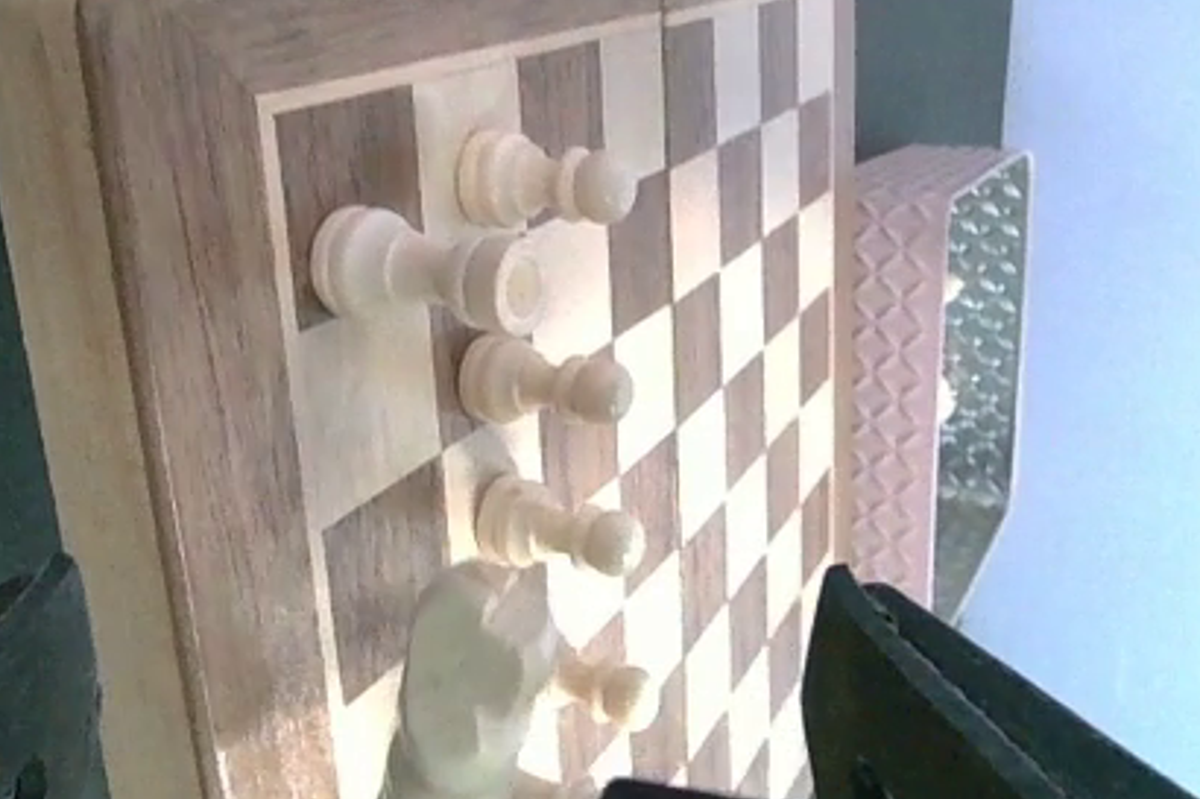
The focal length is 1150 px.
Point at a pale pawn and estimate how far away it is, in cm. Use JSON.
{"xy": [510, 179], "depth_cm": 18.4}
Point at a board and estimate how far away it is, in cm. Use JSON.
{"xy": [270, 463], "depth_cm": 15.8}
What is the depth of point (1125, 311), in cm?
72.0
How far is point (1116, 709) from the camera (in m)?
0.725
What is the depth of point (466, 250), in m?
0.149
